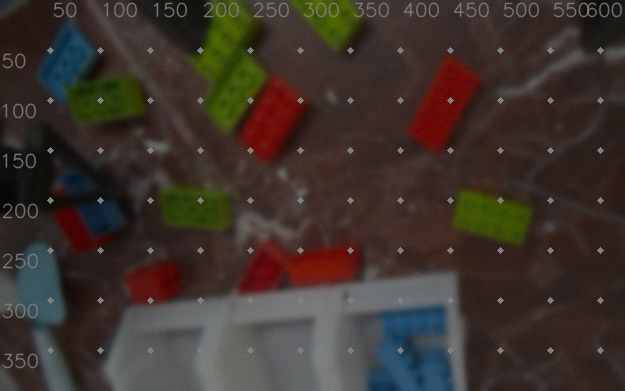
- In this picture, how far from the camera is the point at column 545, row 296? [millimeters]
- 343 mm
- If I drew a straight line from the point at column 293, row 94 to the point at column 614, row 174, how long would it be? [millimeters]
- 273 mm
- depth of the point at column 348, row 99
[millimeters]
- 377 mm
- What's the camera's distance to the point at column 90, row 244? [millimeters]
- 500 mm
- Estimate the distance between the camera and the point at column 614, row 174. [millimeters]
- 304 mm
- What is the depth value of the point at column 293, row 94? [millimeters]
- 375 mm
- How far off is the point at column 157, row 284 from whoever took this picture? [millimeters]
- 464 mm
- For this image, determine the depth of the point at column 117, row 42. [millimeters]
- 450 mm
